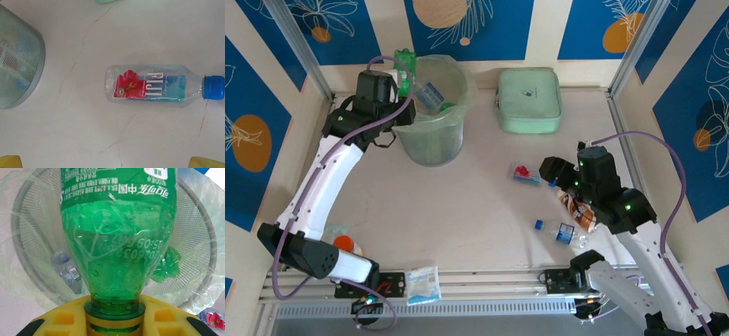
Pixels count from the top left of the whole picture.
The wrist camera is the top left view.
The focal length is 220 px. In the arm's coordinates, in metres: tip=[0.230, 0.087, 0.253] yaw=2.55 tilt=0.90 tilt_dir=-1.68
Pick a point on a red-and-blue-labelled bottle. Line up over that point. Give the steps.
Red-and-blue-labelled bottle: at (159, 86)
Going straight down, the gripper lands at: (194, 160)
Error right in the picture ≈ -0.025 m
Error up in the picture ≈ 0.093 m
Picture right, in the arm's axes = (cos(yaw), sin(yaw)) = (cos(2.55), sin(2.55)) = (-0.830, 0.558)
Picture up, in the arm's axes = (-sin(yaw), cos(yaw)) = (-0.558, -0.830)
Move = error right · picture right + error up · picture up = -0.025 · (-0.830, 0.558) + 0.093 · (-0.558, -0.830) = (-0.031, -0.091) m
Target = tip + move = (0.230, 0.087) + (-0.031, -0.091) = (0.199, -0.004) m
Length of the move = √((-0.031)² + (-0.091)²) = 0.096 m
Already lined up (within 0.02 m)? 0.096 ≥ 0.02, so no
